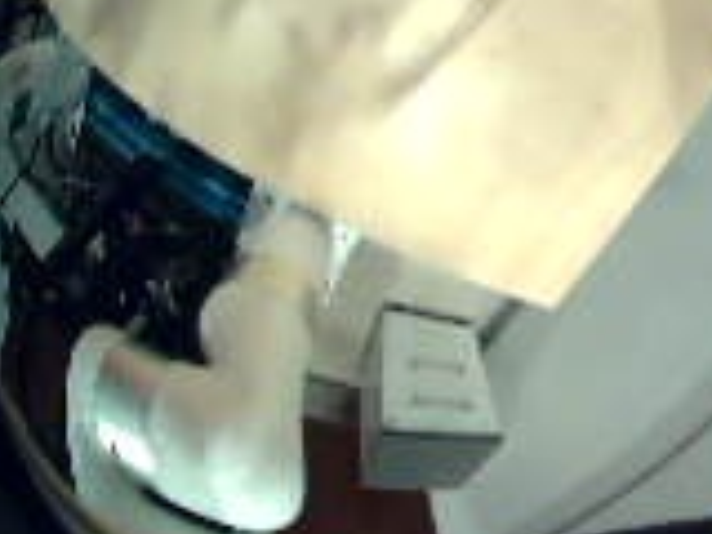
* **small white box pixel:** (433, 380)
